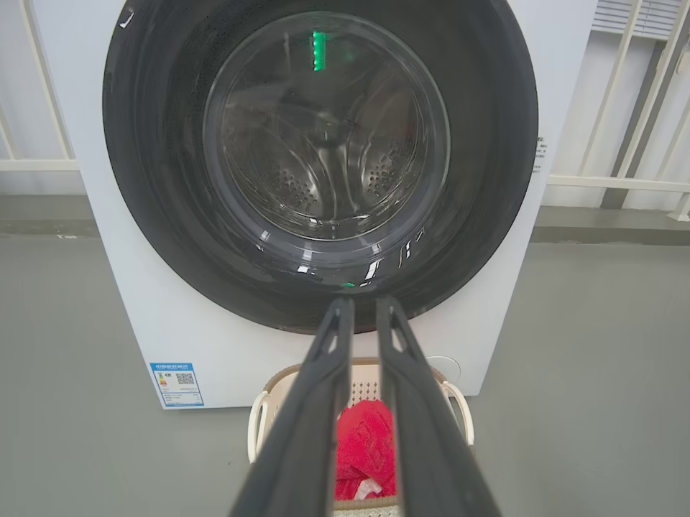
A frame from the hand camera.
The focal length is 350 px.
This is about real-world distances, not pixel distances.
Between the spot at pixel (x=303, y=227) and the spot at pixel (x=663, y=120), the distance is 167.4 cm.
The z-distance from the camera to the spot at pixel (x=511, y=70) is 37.0 cm.
Seen from the camera, the spot at pixel (x=663, y=120) lies further off than the spot at pixel (x=100, y=139) by about 91.0 cm.
Seen from the camera, the spot at pixel (x=303, y=227) lies at a depth of 53.2 cm.
The distance from the camera to the spot at pixel (x=688, y=388) is 72.9 cm.
Measured from the camera, the spot at pixel (x=80, y=32) is 38.5 cm away.
The Euclidean distance from the spot at pixel (x=688, y=388) to the spot at pixel (x=489, y=79) measures 88.6 cm.
